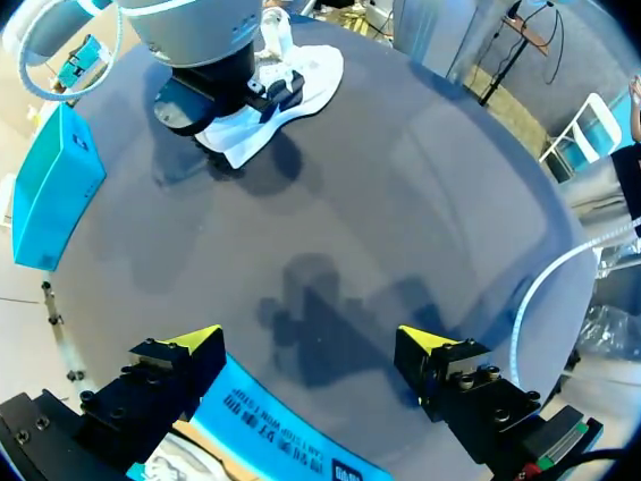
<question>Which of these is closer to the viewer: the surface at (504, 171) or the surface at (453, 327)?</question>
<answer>surface at (453, 327)</answer>
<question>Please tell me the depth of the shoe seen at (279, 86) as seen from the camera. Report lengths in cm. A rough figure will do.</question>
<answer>27</answer>
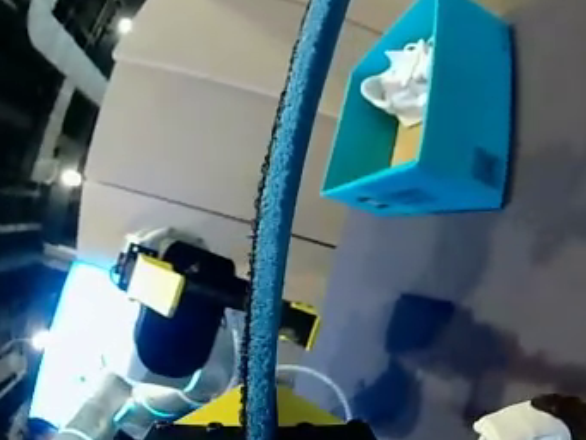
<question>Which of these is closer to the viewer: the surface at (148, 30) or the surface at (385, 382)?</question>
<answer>surface at (385, 382)</answer>
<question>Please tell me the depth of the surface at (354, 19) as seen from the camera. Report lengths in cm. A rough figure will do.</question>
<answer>205</answer>
